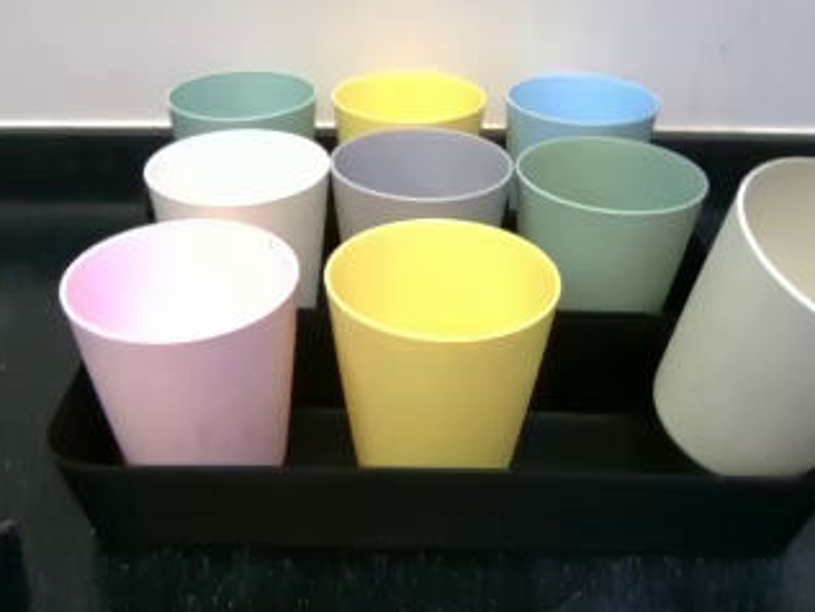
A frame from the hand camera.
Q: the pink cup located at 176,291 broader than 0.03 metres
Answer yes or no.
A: Yes
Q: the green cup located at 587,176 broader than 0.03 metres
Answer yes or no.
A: Yes
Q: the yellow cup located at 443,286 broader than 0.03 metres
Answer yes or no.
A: Yes
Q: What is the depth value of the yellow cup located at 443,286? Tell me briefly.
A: 0.295 metres or so.
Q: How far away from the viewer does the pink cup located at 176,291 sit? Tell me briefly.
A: 0.287 metres from the camera.
